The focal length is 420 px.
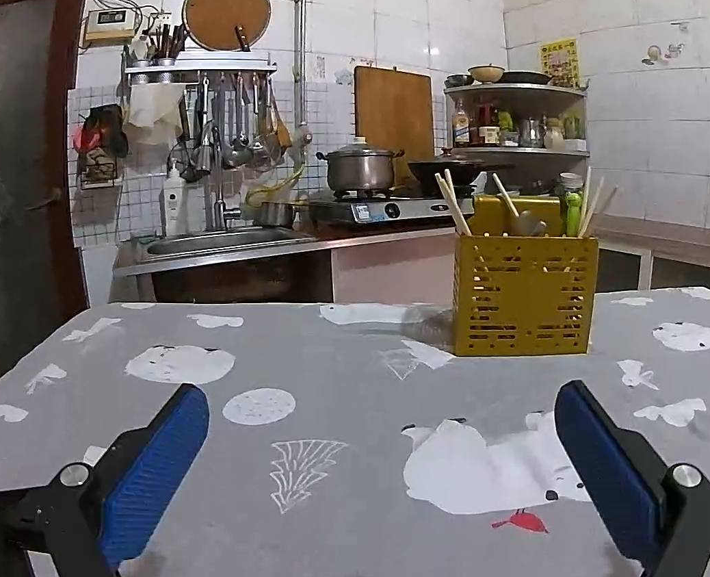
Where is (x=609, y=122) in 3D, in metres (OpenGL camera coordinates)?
(1.268, 0.824, -1.718)

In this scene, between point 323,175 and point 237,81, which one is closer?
point 237,81

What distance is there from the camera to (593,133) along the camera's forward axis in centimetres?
181.6

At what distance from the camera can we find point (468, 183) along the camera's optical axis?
1.653m

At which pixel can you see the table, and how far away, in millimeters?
(311, 552), 195 millimeters

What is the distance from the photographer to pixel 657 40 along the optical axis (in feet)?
4.411

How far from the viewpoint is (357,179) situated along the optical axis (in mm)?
1441

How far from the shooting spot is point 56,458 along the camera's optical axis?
0.241 m

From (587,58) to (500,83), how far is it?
1.775 feet

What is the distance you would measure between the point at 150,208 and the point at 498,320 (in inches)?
56.39

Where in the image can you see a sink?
(229,242)

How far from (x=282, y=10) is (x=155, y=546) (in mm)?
1879

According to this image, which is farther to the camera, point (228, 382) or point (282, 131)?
point (282, 131)

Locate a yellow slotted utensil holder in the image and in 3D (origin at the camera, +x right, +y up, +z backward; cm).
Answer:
[524, 296], at (17.5, -0.9, -41.2)

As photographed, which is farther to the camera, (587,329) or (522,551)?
(587,329)

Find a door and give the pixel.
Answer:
[10,176]

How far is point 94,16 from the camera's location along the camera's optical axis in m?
1.119

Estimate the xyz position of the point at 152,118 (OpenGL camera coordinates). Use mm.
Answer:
(-695, 564, -1231)

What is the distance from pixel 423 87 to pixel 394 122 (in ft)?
0.872

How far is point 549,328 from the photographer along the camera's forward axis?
0.418 metres

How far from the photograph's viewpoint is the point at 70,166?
1267 mm

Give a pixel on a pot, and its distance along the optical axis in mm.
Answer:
(362, 169), 1432 mm
